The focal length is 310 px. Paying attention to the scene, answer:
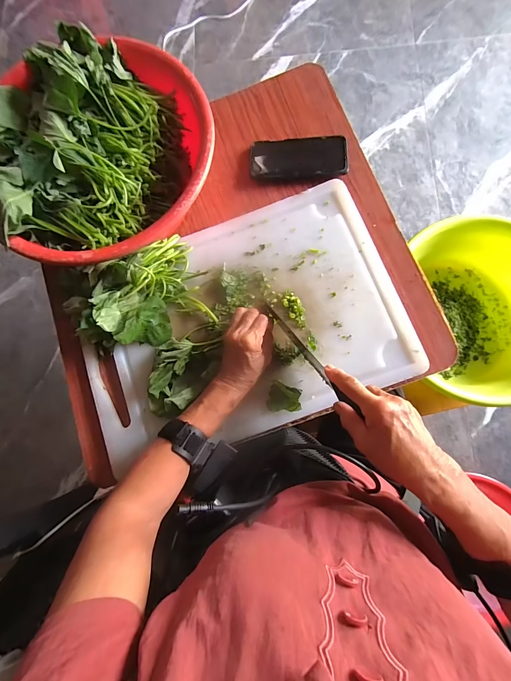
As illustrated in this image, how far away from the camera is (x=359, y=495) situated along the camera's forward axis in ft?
1.151

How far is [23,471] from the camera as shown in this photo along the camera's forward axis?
900 mm

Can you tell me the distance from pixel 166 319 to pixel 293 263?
0.707 feet

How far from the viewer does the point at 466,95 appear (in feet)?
3.546

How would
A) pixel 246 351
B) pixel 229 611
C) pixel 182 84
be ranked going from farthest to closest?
pixel 182 84 → pixel 246 351 → pixel 229 611

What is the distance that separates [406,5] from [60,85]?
143.0 cm

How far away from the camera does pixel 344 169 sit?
507 millimetres

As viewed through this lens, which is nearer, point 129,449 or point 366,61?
point 129,449

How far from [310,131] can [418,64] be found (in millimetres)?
986

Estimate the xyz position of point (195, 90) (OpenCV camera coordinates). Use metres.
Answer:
(-0.085, -0.354, 0.436)

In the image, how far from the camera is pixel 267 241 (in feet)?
1.640

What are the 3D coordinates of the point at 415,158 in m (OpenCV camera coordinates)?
(0.545, -0.618, 1.046)

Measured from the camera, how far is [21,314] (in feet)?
3.173

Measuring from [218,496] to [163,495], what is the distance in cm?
6.5

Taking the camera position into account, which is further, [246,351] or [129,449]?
[129,449]

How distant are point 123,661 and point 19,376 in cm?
95.5

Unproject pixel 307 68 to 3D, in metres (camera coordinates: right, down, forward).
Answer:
(0.095, -0.493, 0.558)

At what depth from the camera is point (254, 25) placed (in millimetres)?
1163

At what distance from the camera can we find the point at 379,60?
111.5cm

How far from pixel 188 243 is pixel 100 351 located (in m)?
0.220

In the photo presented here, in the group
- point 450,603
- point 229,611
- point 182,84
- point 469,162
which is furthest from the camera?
point 469,162

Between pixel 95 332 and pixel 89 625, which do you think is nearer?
pixel 89 625

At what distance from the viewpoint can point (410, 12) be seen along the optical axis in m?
1.140
